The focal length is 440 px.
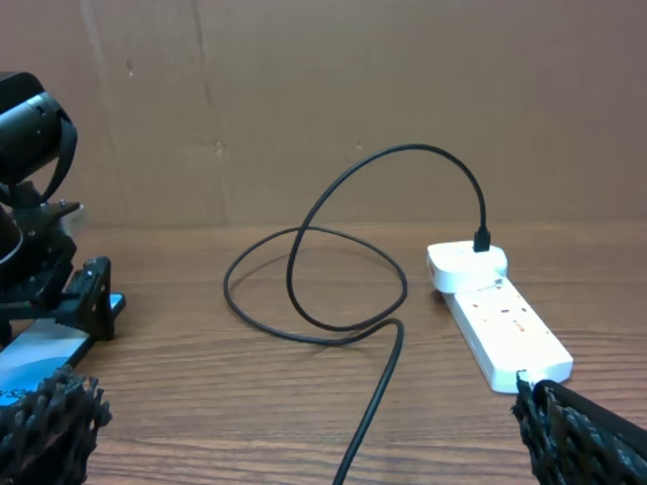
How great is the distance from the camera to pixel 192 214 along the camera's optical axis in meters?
0.642

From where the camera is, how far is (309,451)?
0.958ft

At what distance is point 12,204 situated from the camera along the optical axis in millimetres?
331

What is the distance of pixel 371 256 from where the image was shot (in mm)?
533

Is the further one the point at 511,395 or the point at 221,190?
the point at 221,190

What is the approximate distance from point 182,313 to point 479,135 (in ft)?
1.390

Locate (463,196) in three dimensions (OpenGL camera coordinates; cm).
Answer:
(19.2, 6.4, -60.6)

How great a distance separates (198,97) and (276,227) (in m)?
0.202

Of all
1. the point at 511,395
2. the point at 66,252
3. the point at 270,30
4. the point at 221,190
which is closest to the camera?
the point at 511,395

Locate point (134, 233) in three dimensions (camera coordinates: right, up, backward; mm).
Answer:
(-276, 13, -632)

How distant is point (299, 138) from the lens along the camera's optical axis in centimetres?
58.3

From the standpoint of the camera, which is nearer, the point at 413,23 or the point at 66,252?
the point at 66,252

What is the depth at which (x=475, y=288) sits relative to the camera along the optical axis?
0.406 meters

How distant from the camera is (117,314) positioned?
0.447 meters

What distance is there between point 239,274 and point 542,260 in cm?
35.2

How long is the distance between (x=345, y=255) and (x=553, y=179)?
0.992ft

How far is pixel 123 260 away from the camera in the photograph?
0.558 meters

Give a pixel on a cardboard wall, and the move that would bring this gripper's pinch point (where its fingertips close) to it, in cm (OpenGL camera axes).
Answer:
(360, 93), offset (4.8, 22.3, -45.9)
